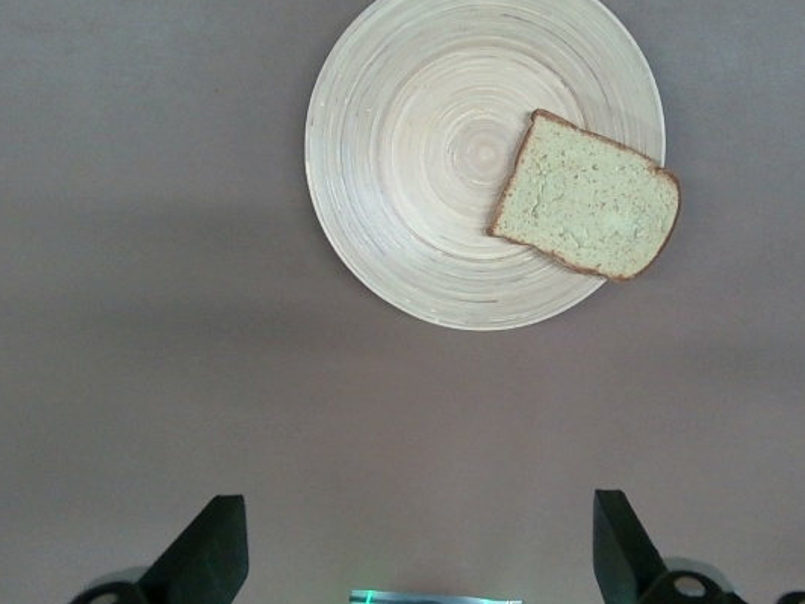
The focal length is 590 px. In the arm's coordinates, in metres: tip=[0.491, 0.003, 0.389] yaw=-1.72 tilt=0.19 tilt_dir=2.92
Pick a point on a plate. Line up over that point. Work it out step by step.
Plate: pixel (430, 85)
Spot straight below the gripper: (454, 232)
Gap right in the image ≈ -0.017 m
Gap up in the image ≈ 0.129 m
Image right, in the arm's axes = (cos(yaw), sin(yaw)) = (cos(-1.72), sin(-1.72)) = (-0.149, -0.989)
Image up, in the arm's axes = (-sin(yaw), cos(yaw)) = (0.989, -0.149)
Move = gap right · image right + gap up · image up = -0.017 · (-0.149, -0.989) + 0.129 · (0.989, -0.149) = (0.130, -0.002) m
New position = tip + move = (0.491, 0.003) + (0.130, -0.002) = (0.621, 0.001) m
Distance to move = √(0.130² + (-0.002)²) = 0.130 m
Lined up already (within 0.02 m)? 0.130 ≥ 0.02, so no
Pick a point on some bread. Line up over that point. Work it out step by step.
Bread: pixel (584, 199)
Spot straight below the gripper: (454, 232)
Gap right in the image ≈ 0.111 m
Gap up in the image ≈ 0.033 m
Image right, in the arm's axes = (cos(yaw), sin(yaw)) = (cos(-1.72), sin(-1.72)) = (-0.149, -0.989)
Image up, in the arm's axes = (-sin(yaw), cos(yaw)) = (0.989, -0.149)
Move = gap right · image right + gap up · image up = 0.111 · (-0.149, -0.989) + 0.033 · (0.989, -0.149) = (0.016, -0.115) m
New position = tip + move = (0.491, 0.003) + (0.016, -0.115) = (0.507, -0.112) m
Distance to move = √(0.016² + (-0.115)²) = 0.116 m
Lined up already (within 0.02 m)? 0.116 ≥ 0.02, so no
